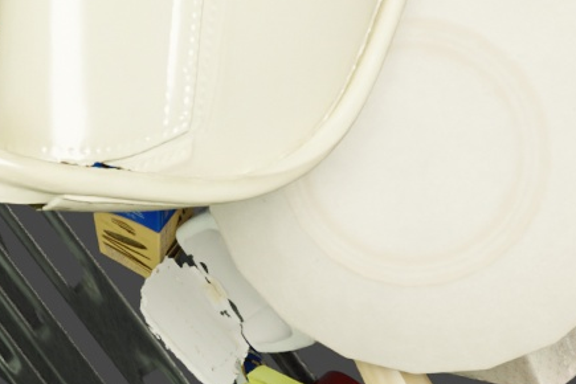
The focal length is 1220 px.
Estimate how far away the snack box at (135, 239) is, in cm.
81.4
